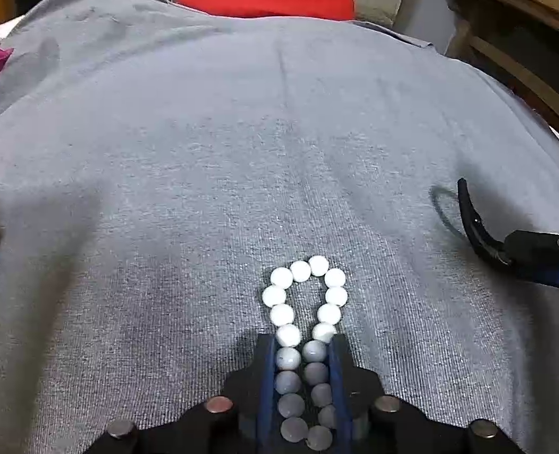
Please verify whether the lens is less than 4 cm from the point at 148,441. No
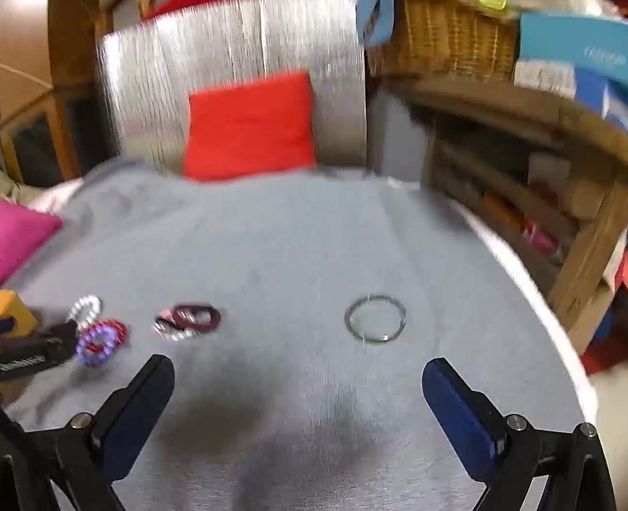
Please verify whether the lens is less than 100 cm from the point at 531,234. Yes
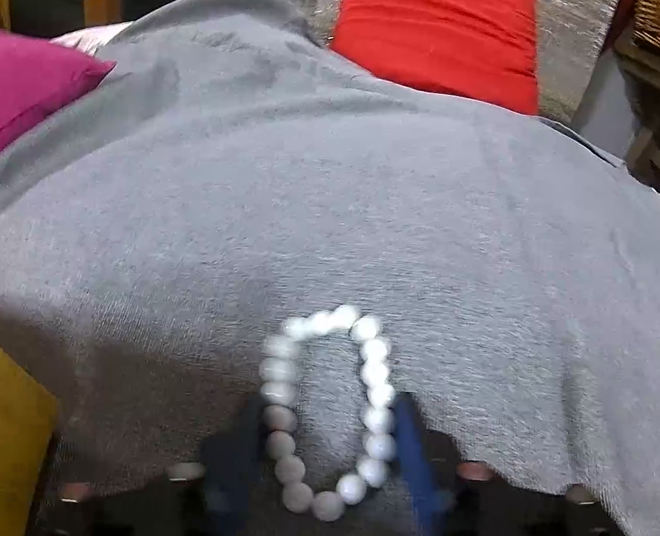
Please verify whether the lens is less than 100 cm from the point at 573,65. Yes
